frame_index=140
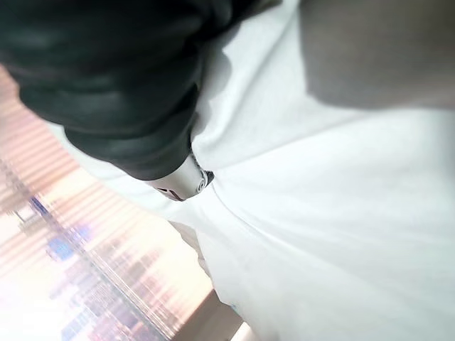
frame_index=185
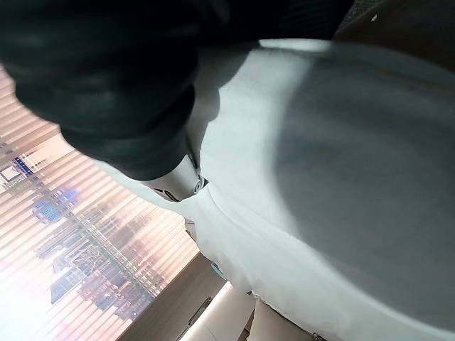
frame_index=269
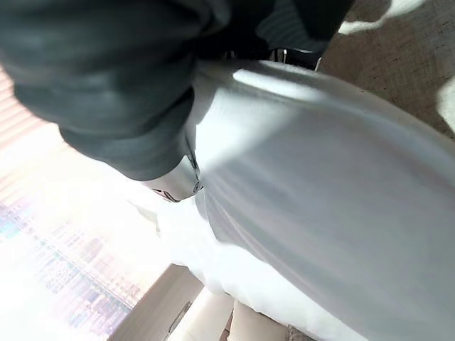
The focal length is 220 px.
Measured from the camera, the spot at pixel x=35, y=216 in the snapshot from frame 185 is 46 in away.
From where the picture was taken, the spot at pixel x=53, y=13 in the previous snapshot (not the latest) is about 4 in away.
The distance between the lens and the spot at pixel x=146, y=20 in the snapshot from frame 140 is 4 in.
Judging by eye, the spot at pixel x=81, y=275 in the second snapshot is 50 in from the camera.
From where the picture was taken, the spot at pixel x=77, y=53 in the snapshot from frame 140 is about 4 in away.
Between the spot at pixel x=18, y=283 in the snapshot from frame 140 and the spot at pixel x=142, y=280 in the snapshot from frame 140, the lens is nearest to the spot at pixel x=18, y=283 in the snapshot from frame 140.
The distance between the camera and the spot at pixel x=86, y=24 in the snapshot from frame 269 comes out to 4 in.
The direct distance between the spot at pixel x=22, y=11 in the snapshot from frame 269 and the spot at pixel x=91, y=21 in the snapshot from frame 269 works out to 1 in.
